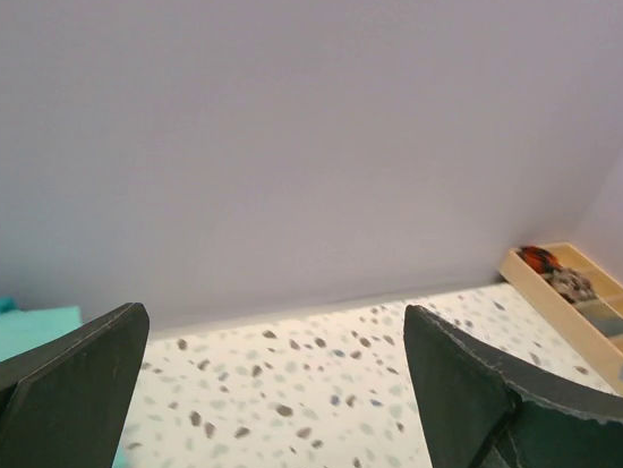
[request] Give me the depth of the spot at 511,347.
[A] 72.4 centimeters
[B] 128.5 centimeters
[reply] [A]
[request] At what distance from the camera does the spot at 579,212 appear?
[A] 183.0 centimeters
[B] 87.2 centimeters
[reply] [B]
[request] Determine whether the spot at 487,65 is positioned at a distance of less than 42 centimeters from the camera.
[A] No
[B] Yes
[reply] [A]
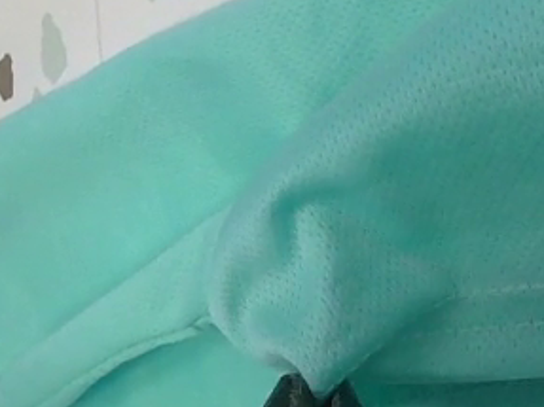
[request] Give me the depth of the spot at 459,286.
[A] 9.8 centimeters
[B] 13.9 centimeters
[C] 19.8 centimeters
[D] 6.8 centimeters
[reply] [B]
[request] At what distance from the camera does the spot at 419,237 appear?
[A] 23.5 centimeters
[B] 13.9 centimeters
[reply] [B]
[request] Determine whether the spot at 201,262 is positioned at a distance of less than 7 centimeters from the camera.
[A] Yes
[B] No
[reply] [B]
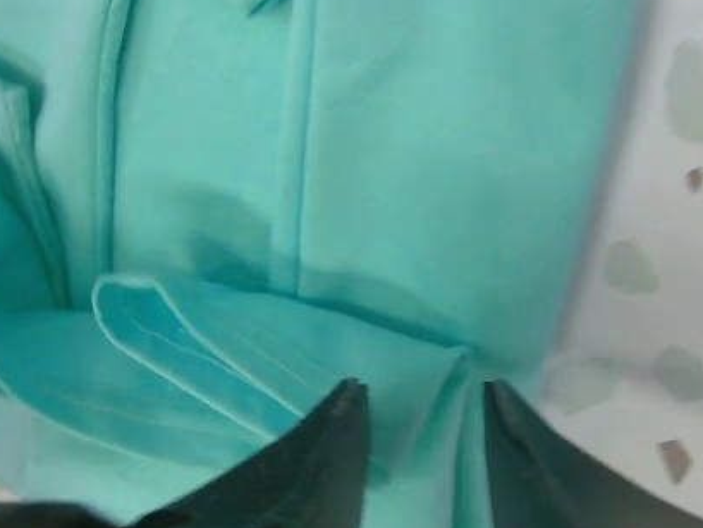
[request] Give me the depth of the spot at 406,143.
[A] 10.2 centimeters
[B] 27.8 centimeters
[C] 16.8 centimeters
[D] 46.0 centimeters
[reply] [C]
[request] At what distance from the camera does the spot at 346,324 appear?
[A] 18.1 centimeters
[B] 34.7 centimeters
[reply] [A]
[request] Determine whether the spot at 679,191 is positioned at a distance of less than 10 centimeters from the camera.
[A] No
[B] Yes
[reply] [A]
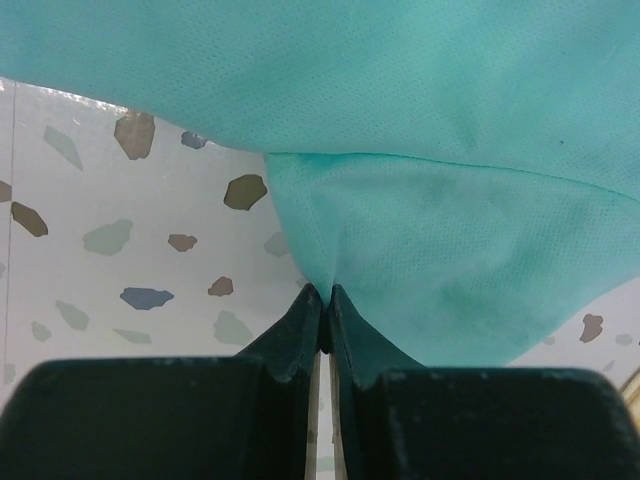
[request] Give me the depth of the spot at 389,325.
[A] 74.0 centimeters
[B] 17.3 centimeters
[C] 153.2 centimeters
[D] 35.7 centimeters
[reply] [B]
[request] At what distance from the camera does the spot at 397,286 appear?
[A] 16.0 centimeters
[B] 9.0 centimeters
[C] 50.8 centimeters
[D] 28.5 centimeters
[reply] [A]
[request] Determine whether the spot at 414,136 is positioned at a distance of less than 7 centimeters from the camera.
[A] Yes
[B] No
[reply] [B]
